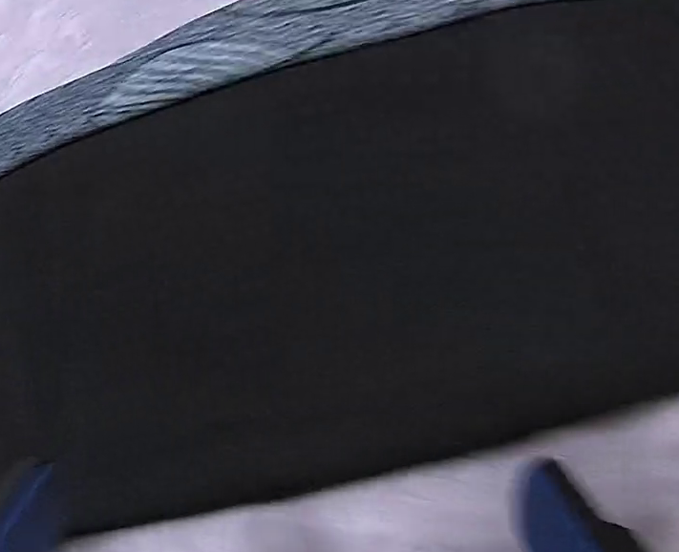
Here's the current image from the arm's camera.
(1) Looking at this photo, what's the depth of the surface at (114, 465)?
A) 150 mm
B) 349 mm
C) 98 mm
D) 229 mm
Solution: D
(2) What is the depth value of the surface at (416, 511)?
A) 89 mm
B) 192 mm
Solution: B
(3) How much is the distance from the surface at (255, 536) to the surface at (36, 173)?
A) 348 mm
B) 610 mm
C) 198 mm
Solution: C
(4) Find the distance between the surface at (114, 465) and the surface at (416, 511).
A) 48 mm
B) 79 mm
C) 128 mm
D) 30 mm
Solution: C
(5) By what amount is the surface at (36, 173) deeper than the surface at (227, 213)?
A) 161 mm
B) 84 mm
C) 44 mm
Solution: C
